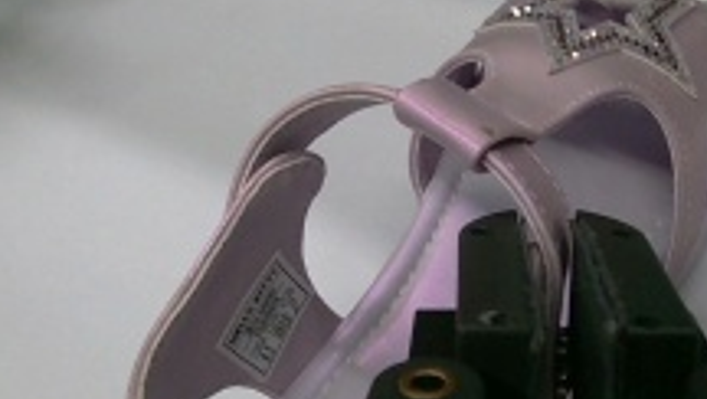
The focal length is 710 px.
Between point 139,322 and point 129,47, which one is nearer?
point 139,322

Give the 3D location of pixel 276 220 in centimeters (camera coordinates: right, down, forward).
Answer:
(-1.3, 0.4, 12.7)

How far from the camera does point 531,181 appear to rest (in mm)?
101

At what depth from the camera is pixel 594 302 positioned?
0.255 ft

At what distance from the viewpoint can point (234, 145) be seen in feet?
0.82

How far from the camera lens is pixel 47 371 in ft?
0.72

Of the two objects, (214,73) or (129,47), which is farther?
(129,47)

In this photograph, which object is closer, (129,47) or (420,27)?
(420,27)

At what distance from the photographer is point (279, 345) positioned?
0.14m

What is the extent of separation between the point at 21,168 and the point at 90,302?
0.296ft

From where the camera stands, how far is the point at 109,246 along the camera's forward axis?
245mm

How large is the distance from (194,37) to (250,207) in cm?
20.3

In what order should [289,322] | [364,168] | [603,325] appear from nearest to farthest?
1. [603,325]
2. [289,322]
3. [364,168]

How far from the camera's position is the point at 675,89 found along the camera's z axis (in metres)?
0.13

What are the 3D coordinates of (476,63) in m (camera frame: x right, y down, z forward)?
(0.026, -0.029, 0.150)

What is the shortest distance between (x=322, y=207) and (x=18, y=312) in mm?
105

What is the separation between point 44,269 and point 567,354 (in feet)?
0.68

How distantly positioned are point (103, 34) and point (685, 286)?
28.0cm

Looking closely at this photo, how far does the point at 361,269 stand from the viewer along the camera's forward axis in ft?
0.64

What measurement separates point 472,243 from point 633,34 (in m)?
0.07

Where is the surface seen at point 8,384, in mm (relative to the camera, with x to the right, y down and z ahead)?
(-99, 54, 225)

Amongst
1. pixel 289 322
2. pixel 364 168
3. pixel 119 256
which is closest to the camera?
pixel 289 322

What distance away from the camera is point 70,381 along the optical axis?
214 mm
